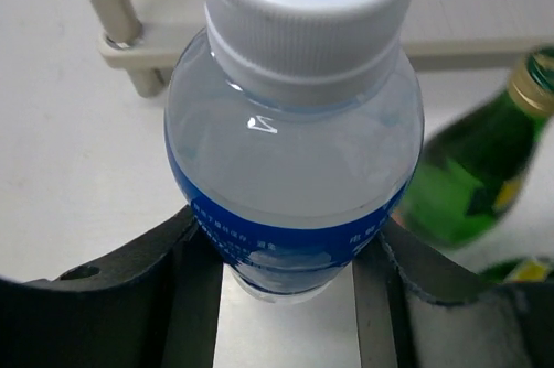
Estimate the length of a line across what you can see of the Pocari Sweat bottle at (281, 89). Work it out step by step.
Real size ≈ 5.2 cm
Edge pixels: (170, 89), (418, 89)
Apparent size = 418 - 170 = 248 px
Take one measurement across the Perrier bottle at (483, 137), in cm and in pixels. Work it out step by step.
Real size ≈ 4.1 cm
Edge pixels: (457, 121), (529, 166)
Apparent size = sqrt((529 - 457)^2 + (166 - 121)^2) = 85 px
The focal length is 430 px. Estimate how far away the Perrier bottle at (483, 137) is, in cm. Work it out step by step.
Depth = focal length * real size / apparent size = 430 * 4.1 / 85 = 20.7 cm
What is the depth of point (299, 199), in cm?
7.9
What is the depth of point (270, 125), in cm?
7.6
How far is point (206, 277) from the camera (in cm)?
10.8
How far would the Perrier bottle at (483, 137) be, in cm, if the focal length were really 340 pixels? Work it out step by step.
Depth = focal length * real size / apparent size = 340 * 4.1 / 85 = 16.4 cm
